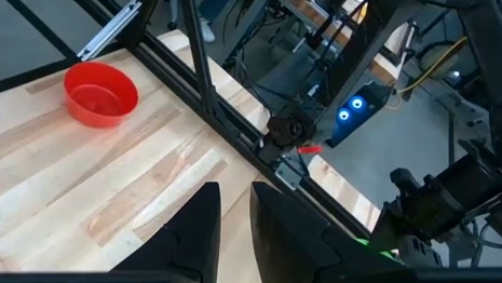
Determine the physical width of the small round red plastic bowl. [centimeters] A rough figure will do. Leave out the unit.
11
